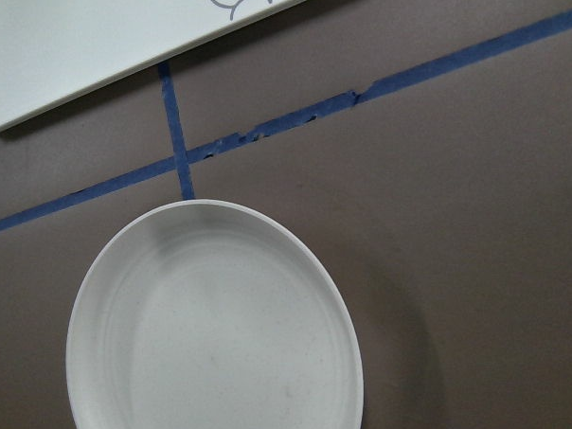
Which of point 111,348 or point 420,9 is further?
point 111,348

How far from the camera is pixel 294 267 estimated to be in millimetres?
259

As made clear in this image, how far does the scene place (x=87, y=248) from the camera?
33.0cm

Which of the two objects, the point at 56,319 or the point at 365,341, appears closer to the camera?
the point at 365,341

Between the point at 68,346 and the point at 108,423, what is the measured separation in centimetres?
5.9

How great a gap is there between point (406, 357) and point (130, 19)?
0.30m

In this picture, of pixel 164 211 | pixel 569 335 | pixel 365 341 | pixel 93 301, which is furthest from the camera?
pixel 93 301

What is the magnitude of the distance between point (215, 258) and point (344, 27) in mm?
166

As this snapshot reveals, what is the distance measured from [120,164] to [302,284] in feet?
0.55

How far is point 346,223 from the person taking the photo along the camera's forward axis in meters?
0.26

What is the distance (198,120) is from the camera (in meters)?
0.30

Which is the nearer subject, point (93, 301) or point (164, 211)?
point (164, 211)

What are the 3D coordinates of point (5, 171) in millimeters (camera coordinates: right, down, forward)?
(-238, -36, 368)

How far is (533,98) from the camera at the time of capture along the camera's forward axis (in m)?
0.23

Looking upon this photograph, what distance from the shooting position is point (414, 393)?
0.24m

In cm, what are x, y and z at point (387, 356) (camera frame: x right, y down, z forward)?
(5.7, 8.0, 24.7)

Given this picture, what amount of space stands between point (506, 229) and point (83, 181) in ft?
0.96

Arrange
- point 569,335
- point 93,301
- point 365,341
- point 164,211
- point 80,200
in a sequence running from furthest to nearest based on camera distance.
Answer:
point 80,200, point 93,301, point 164,211, point 365,341, point 569,335

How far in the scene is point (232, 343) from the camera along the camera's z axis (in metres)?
0.28

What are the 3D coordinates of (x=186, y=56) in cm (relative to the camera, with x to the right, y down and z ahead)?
(-7.1, -11.2, 30.9)

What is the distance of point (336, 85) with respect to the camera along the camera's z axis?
0.27 meters

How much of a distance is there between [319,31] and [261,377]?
21.8 centimetres

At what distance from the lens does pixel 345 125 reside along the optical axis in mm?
264
